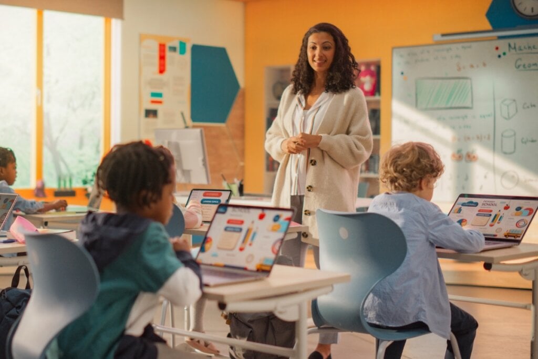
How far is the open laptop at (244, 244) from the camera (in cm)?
208.0
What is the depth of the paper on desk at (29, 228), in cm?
300.9
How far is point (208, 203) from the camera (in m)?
3.613
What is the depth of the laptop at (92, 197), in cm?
500.4
